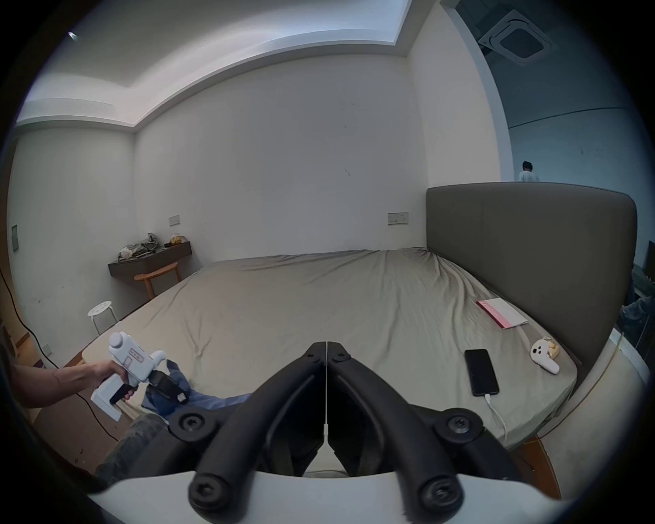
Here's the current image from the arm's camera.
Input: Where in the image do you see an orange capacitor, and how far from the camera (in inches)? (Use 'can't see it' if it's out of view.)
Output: can't see it
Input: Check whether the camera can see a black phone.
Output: Yes.
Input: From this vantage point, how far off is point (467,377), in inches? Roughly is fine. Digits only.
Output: 14
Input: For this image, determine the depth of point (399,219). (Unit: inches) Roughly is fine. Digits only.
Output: 59
